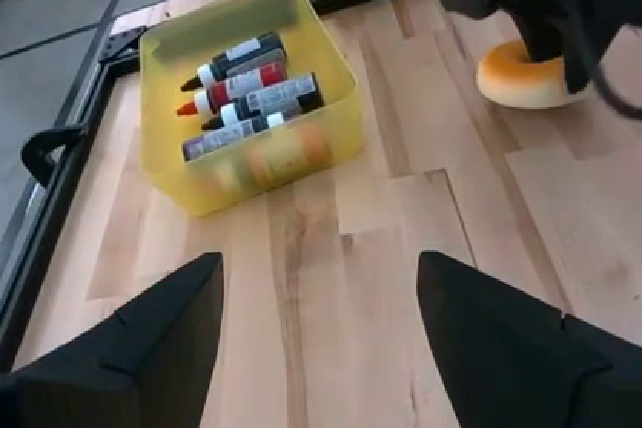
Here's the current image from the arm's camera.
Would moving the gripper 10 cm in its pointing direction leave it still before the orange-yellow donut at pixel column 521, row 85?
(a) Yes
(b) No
(a)
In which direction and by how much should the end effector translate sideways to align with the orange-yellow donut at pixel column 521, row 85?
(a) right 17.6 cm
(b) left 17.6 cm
(a)
